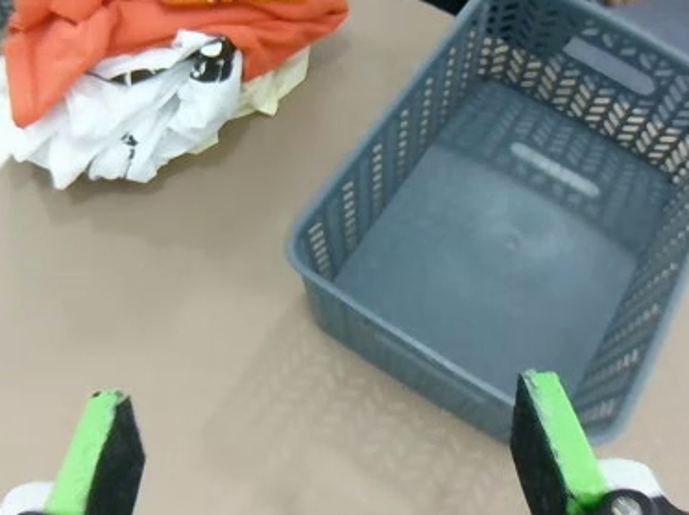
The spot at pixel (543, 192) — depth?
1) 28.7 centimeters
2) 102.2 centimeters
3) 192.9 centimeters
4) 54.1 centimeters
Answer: 4
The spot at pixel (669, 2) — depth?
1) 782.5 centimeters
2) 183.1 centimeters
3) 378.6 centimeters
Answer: 2
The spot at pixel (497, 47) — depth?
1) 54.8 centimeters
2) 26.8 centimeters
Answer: 1
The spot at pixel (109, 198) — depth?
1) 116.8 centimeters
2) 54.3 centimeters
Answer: 2
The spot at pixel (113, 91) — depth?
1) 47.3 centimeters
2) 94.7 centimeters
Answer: 1
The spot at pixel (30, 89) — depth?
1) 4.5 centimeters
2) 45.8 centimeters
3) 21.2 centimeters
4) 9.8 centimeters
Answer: 2
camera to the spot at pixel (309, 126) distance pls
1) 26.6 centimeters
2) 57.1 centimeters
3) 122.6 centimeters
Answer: 2
